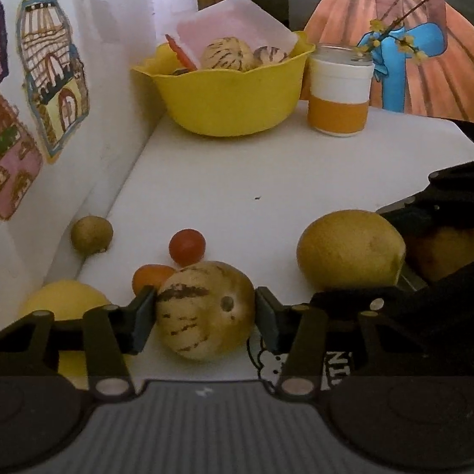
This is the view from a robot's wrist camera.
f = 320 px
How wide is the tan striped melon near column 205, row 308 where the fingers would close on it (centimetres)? 4.3 cm
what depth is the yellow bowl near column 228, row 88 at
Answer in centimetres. 28.8 cm
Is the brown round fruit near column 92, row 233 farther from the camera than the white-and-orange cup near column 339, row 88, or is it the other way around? the white-and-orange cup
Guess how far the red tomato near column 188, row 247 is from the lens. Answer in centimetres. 20.3 cm
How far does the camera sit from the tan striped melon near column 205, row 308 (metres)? 0.131 m
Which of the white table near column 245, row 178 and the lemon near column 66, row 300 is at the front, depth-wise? the lemon
